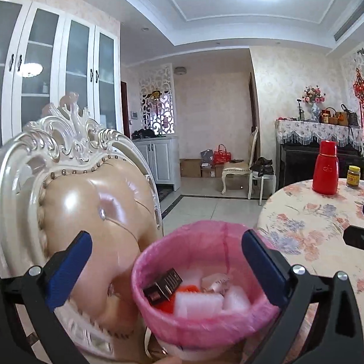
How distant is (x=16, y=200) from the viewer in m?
0.13

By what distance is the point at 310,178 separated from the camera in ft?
6.73

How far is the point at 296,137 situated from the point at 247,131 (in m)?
1.73

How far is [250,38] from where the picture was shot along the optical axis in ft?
6.45

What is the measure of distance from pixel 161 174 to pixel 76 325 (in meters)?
3.22

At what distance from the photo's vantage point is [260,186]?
250.8 cm

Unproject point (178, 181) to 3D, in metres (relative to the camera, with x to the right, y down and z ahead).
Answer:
(-0.059, -0.003, 3.508)

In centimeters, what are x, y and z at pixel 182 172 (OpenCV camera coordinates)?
(1.1, -20.9, 423.8)

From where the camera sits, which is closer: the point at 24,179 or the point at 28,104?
the point at 24,179

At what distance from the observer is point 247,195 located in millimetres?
2883

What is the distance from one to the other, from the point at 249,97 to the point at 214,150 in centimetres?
151.6

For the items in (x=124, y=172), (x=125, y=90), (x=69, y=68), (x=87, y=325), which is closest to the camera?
(x=87, y=325)

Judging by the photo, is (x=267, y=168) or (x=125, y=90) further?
(x=125, y=90)

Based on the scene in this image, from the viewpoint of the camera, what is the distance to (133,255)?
293 millimetres

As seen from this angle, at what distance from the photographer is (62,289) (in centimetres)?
6.3

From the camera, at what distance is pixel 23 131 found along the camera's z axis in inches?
6.41

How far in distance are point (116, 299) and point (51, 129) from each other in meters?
0.30

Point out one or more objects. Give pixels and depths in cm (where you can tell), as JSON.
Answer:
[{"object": "dark small box", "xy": [163, 285], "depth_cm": 29.2}, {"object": "small trash bin", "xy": [203, 279], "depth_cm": 36.2}, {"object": "round tabletop", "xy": [324, 232]}, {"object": "ornate chair", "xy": [87, 200], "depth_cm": 24.5}]
